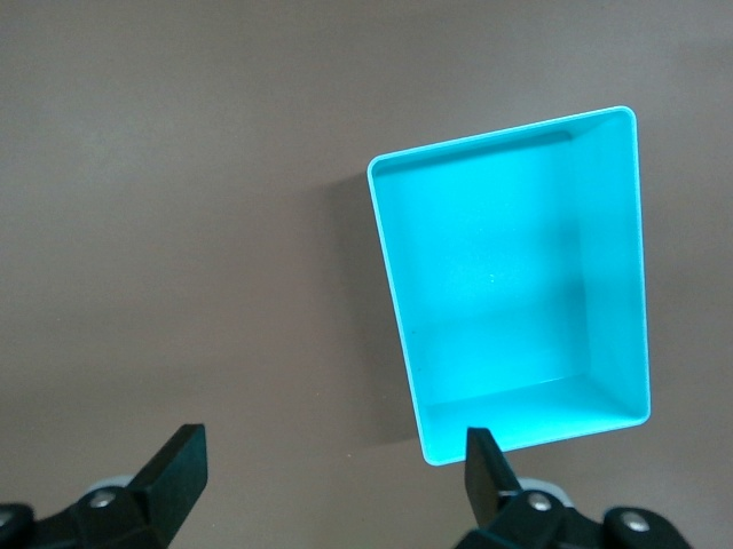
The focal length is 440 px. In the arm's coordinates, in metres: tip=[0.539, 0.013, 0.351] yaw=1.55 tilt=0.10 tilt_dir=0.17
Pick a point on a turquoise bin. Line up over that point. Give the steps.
Turquoise bin: at (510, 228)
Spot straight below the gripper: (351, 264)
Gap right in the picture ~ 0.181 m
Gap up in the picture ~ 0.040 m
Picture right, in the arm's axes = (cos(yaw), sin(yaw)) = (cos(1.55), sin(1.55)) = (0.021, 1.000)
Picture up, in the arm's axes = (-sin(yaw), cos(yaw)) = (-1.000, 0.021)
Move = gap right * picture right + gap up * picture up = 0.181 * (0.021, 1.000) + 0.040 * (-1.000, 0.021) = (-0.036, 0.182) m
Target = tip + move = (0.539, 0.013) + (-0.036, 0.182) = (0.503, 0.195) m
Distance to move = sqrt((-0.036)**2 + 0.182**2) = 0.186 m
Lined up before the move (within 0.02 m)? 0.186 >= 0.02, so no
